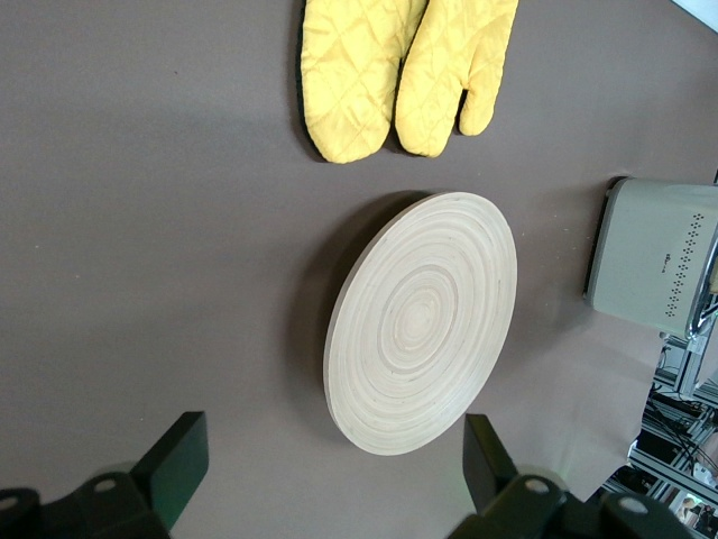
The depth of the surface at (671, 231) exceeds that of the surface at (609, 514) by 59 centimeters.
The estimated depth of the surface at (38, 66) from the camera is 24 centimeters.
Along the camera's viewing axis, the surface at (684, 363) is 189 centimeters out.
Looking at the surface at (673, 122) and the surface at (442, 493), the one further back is the surface at (673, 122).
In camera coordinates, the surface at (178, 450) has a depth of 13 centimeters.
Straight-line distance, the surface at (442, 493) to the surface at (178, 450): 64 centimeters.
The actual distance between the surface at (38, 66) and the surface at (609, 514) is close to 32 centimeters.
